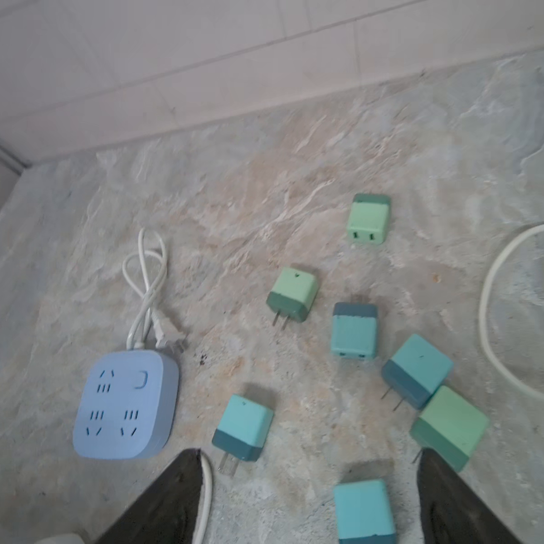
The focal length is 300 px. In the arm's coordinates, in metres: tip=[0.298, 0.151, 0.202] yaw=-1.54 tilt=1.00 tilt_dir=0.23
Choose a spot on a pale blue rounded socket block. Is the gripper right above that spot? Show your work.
Pale blue rounded socket block: pixel (363, 512)
Where the gripper would land: (363, 471)
Gap right in the picture ≈ 0.001 m
Gap up in the picture ≈ -0.025 m
Picture right, in the arm's axes = (cos(yaw), sin(yaw)) = (cos(-1.54), sin(-1.54)) = (0.031, -1.000)
Picture up, in the arm's axes = (-sin(yaw), cos(yaw)) = (1.000, 0.031)
Move = gap right * picture right + gap up * picture up = 0.001 * (0.031, -1.000) + (-0.025) * (1.000, 0.031) = (-0.025, -0.002) m
Goal = tip + move = (0.298, 0.151) + (-0.025, -0.002) = (0.273, 0.149) m
Length of the move = sqrt((-0.025)^2 + (-0.002)^2) = 0.025 m
Lined up (within 0.02 m)? 0.025 >= 0.02, so no
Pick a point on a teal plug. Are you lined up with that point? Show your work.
Teal plug: pixel (354, 318)
Where the gripper would land: (363, 471)
Gap right in the picture ≈ 0.007 m (measured in the arm's xy plane; from this camera angle, the point appears left of the landing spot)
Gap up in the picture ≈ 0.116 m
Picture right, in the arm's axes = (cos(yaw), sin(yaw)) = (cos(-1.54), sin(-1.54)) = (0.031, -1.000)
Picture up, in the arm's axes = (-sin(yaw), cos(yaw)) = (1.000, 0.031)
Move = gap right * picture right + gap up * picture up = 0.007 * (0.031, -1.000) + 0.116 * (1.000, 0.031) = (0.116, -0.003) m
Goal = tip + move = (0.298, 0.151) + (0.116, -0.003) = (0.414, 0.148) m
Length of the move = sqrt(0.116^2 + (-0.003)^2) = 0.116 m
Lined up (within 0.02 m)? 0.116 >= 0.02, so no
